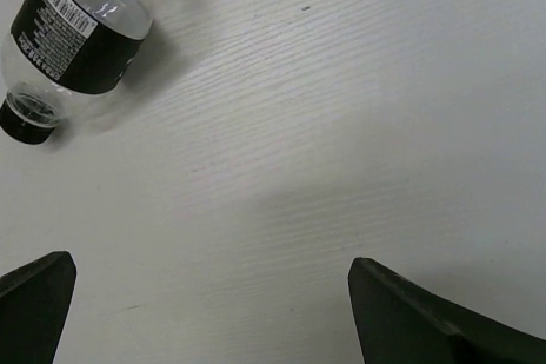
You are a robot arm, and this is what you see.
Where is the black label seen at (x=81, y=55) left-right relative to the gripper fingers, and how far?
Left: 6.9 centimeters.
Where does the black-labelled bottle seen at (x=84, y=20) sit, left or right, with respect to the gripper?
Left.
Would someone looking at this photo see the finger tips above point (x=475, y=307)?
Yes.
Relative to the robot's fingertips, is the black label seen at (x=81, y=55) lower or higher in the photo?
Higher.
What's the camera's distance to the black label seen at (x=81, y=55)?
23.1 centimeters.
